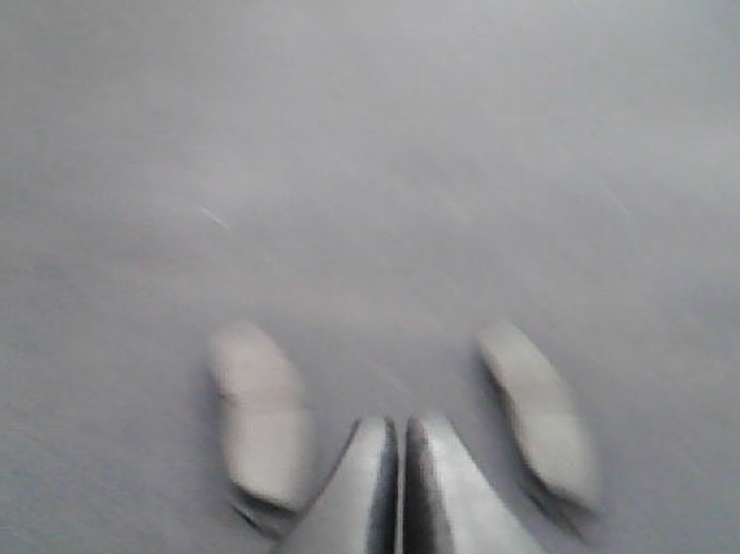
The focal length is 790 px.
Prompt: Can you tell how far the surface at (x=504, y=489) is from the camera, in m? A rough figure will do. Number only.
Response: 0.36

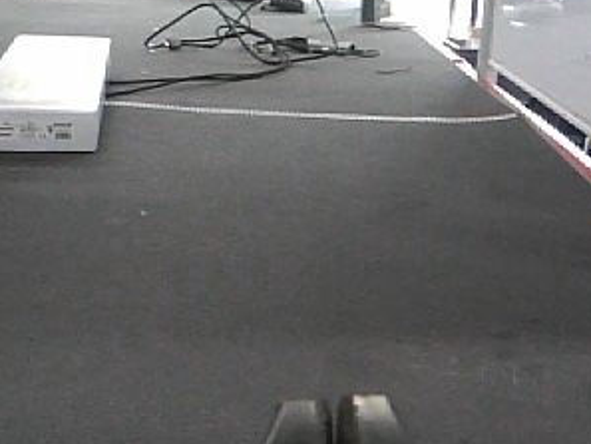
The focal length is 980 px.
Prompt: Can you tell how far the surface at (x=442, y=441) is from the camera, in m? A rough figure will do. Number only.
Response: 0.52

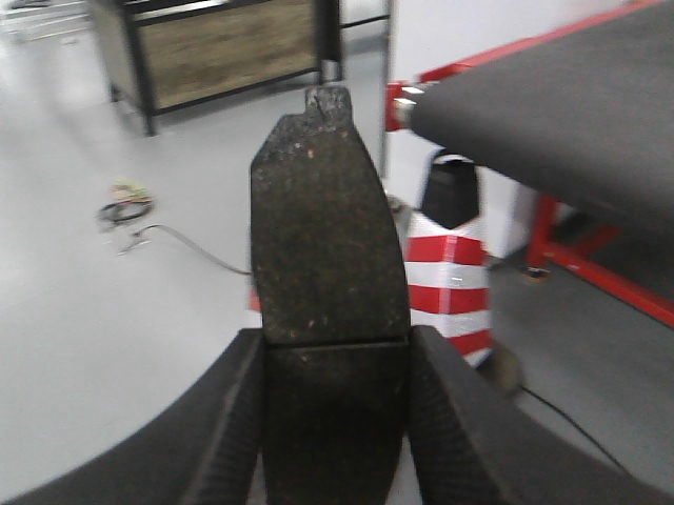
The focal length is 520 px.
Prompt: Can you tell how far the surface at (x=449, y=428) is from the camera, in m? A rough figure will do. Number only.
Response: 0.08

